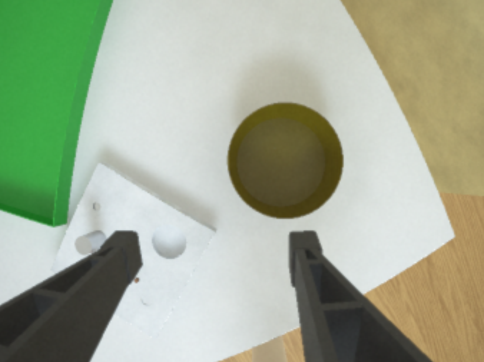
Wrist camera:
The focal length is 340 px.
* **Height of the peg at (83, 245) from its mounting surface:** 42 mm
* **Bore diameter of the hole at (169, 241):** 41 mm
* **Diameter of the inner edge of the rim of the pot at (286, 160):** 116 mm
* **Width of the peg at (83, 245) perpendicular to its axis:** 22 mm
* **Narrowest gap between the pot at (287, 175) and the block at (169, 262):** 53 mm
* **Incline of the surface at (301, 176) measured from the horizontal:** 0°
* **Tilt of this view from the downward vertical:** 2°
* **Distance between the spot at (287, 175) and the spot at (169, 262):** 170 mm
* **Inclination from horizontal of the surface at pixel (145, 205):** 0°
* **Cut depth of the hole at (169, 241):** 12 mm
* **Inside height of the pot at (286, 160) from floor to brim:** 55 mm
